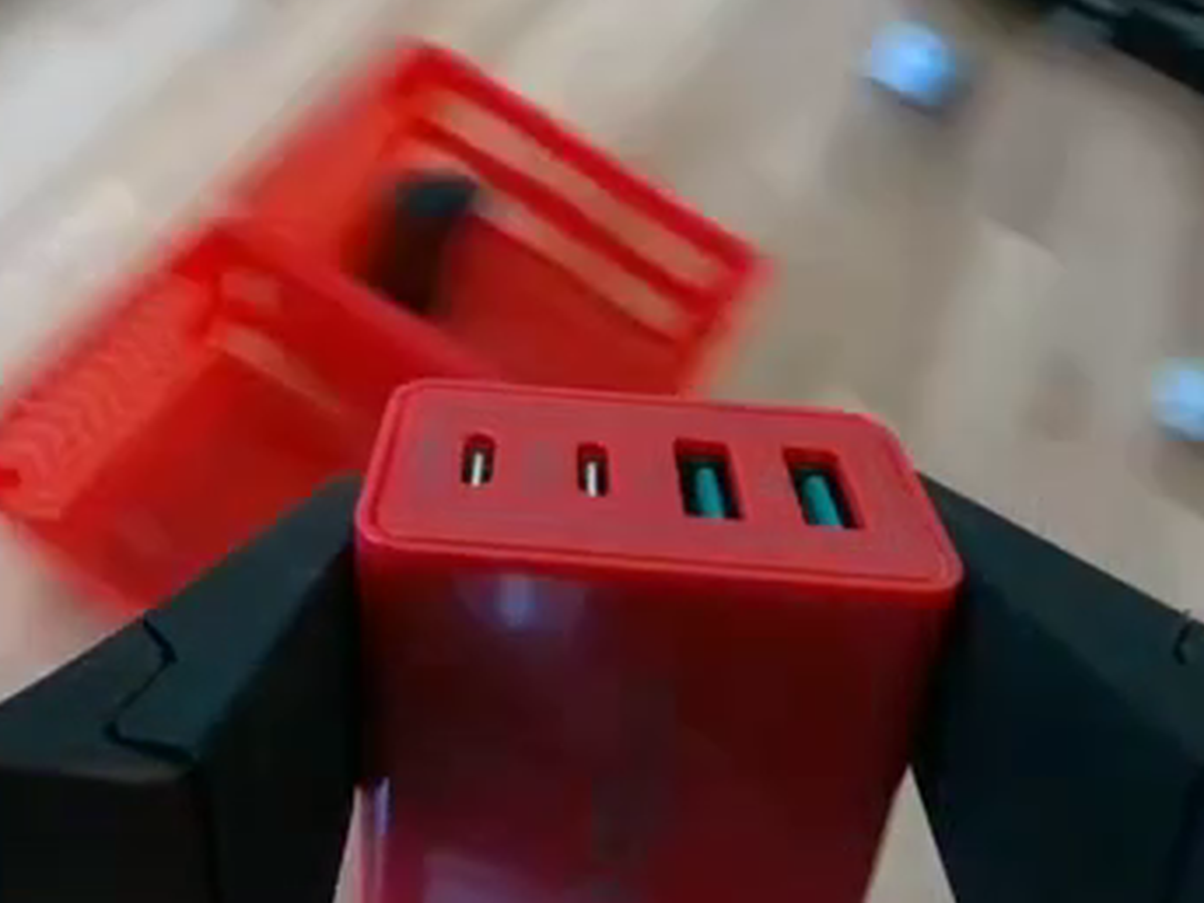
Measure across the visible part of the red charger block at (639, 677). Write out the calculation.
Actual size ≈ 4.2 cm
Endpoints: (369, 677), (925, 677)
Apparent size = 925 - 369 = 556 px
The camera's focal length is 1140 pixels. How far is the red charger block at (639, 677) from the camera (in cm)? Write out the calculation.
Depth = focal length × actual size / apparent size = 1140 × 4.2 / 556 = 8.6 cm
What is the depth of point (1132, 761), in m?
0.07
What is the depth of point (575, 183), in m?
0.43
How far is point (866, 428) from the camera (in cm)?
10.0
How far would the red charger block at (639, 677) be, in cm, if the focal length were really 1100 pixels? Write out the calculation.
Depth = focal length × actual size / apparent size = 1100 × 4.2 / 556 = 8.3 cm
